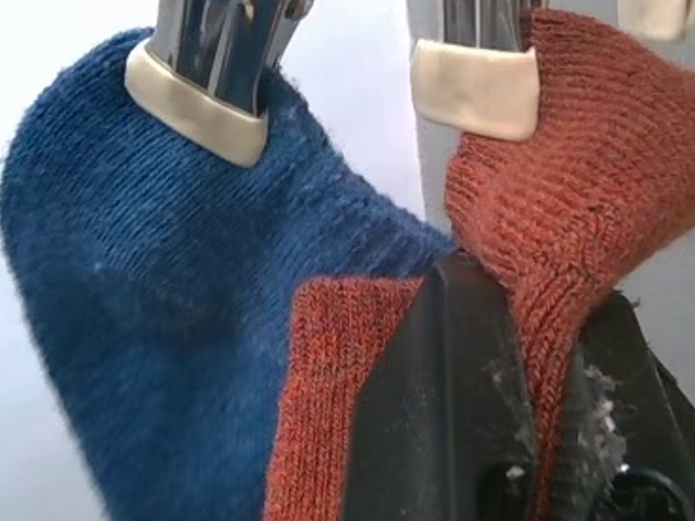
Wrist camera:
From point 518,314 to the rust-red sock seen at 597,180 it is 1.7 centimetres.
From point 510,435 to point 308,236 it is 5.6 centimetres.
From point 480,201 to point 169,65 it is 4.7 centimetres.
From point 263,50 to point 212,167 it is 2.0 centimetres.
